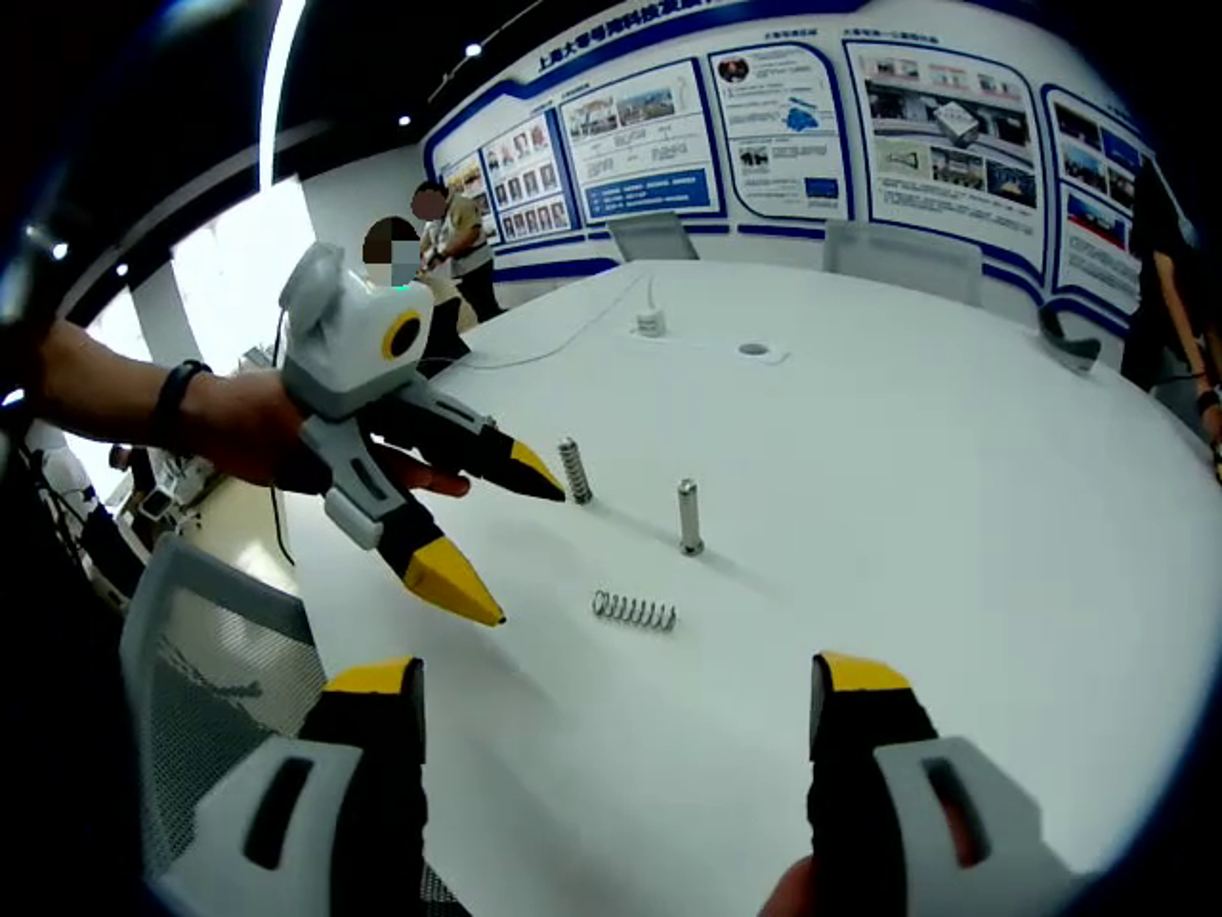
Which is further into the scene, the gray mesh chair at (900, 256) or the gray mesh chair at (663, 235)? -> The gray mesh chair at (663, 235) sits farther back.
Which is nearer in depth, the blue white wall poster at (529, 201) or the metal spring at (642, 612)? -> Pretty sure it's the metal spring.
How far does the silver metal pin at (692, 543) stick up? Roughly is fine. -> It's 2 in tall.
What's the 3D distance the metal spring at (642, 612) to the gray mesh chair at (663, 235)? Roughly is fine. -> Approximately 70 in.
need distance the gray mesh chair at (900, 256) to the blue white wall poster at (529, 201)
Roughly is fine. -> Around 121 in.
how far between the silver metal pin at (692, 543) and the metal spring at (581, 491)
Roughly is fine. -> About 4 in.
